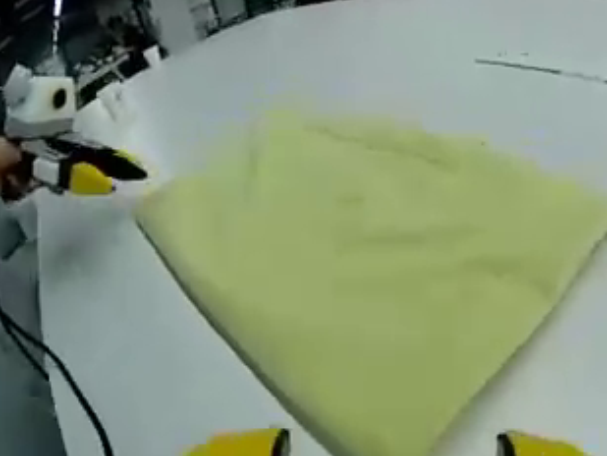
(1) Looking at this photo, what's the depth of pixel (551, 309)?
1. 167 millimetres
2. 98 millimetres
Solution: 1
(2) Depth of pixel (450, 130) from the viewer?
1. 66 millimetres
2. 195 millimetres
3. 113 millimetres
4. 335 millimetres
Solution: 4
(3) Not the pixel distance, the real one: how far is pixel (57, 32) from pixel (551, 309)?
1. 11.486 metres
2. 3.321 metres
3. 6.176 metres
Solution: 3
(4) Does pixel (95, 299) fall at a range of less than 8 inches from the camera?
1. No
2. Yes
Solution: 1
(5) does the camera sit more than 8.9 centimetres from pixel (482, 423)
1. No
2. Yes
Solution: 2
